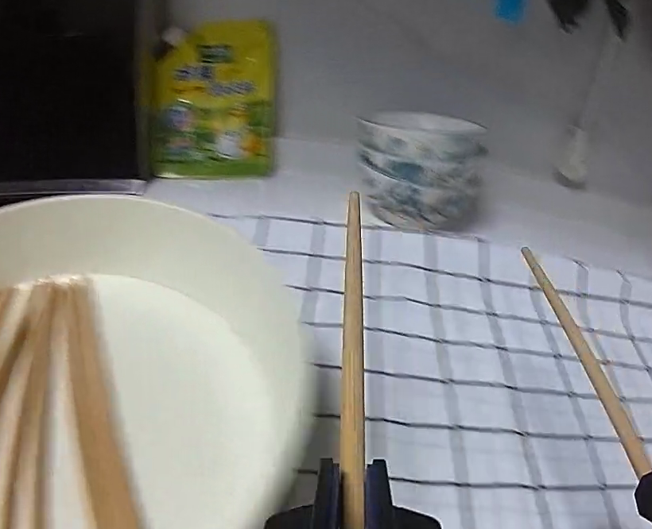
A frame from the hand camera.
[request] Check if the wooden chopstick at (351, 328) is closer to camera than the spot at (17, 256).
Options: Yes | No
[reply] Yes
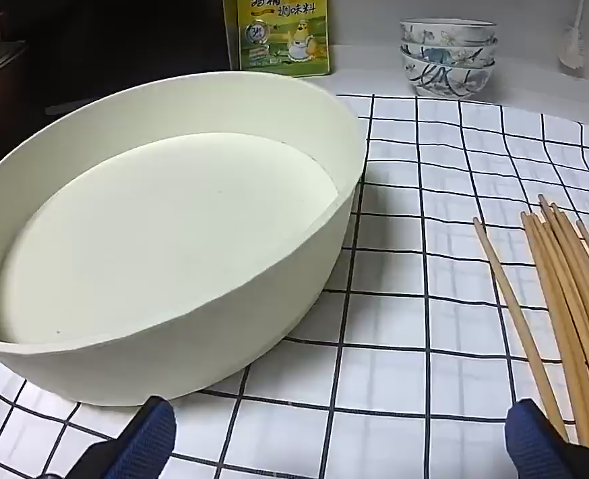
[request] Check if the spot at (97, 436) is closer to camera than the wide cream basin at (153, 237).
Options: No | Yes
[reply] Yes
